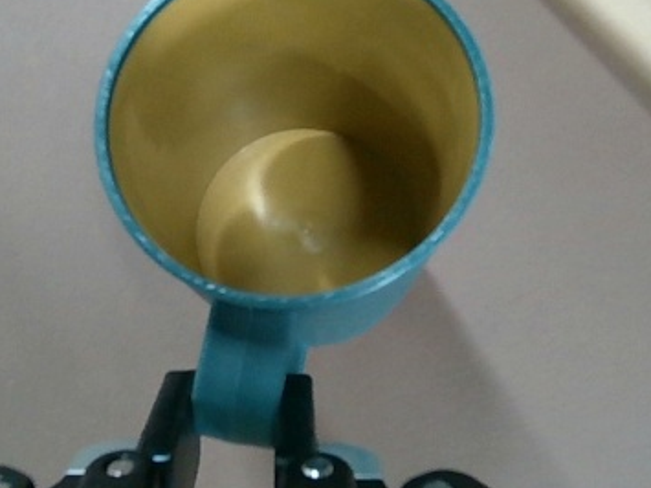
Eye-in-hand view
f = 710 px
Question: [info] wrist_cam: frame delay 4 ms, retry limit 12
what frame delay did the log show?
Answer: 4 ms

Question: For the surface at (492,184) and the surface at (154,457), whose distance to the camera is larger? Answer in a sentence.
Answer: The surface at (492,184) is more distant.

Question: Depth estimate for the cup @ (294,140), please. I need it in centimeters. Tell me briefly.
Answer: Looks like 23.5 cm.

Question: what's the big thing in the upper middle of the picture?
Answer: it's a blue mug with a yellow inside.

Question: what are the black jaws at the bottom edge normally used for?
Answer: gripping and holding things

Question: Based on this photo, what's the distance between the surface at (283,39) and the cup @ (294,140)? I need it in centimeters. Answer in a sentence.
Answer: That's roughly 5.3 cm.

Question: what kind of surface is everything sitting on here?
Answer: it's a plain, flat greyish surface.

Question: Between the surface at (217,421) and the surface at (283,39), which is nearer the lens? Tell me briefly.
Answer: The surface at (217,421).

